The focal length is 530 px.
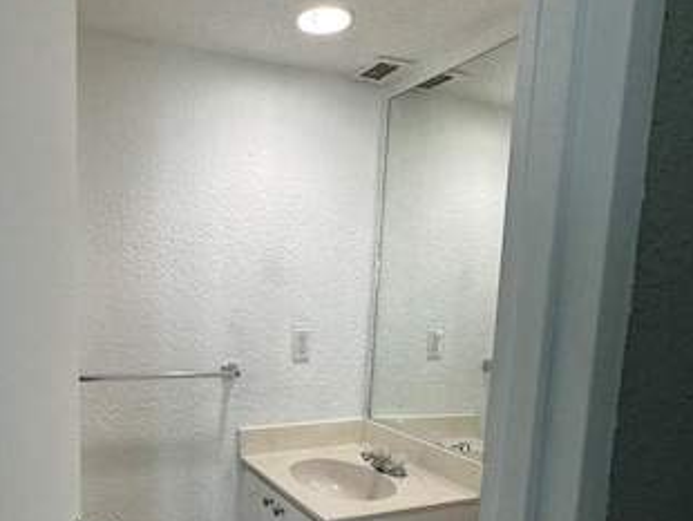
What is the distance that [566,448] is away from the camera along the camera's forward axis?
493 millimetres

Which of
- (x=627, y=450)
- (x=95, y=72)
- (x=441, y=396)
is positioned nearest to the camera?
(x=627, y=450)

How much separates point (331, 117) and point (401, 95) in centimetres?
28

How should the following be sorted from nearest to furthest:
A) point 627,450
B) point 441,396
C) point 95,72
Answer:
point 627,450 < point 95,72 < point 441,396

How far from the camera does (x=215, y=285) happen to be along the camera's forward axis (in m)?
1.80

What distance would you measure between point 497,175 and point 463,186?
0.42 ft

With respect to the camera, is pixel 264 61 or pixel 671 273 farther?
pixel 264 61

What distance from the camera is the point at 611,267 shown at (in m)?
0.50

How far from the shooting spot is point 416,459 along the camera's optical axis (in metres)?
1.89

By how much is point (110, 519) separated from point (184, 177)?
1178mm

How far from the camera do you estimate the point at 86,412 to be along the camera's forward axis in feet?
5.02

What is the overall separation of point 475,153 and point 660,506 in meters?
1.58

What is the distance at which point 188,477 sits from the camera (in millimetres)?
1708

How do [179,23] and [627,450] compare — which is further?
[179,23]

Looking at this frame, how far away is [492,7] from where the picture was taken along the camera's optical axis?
1.74m

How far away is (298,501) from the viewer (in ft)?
4.79

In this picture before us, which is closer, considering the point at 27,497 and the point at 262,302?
the point at 27,497

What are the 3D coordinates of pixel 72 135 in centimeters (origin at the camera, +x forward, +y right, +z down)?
(87, -47, -21)

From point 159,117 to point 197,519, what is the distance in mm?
1387

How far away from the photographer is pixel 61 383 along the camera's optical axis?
75 centimetres

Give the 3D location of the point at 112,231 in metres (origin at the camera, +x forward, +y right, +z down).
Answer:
(1.63, -0.76, -0.09)

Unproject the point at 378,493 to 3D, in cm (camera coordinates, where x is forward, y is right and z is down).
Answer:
(176, 10, 80)

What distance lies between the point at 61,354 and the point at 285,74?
1.47 meters
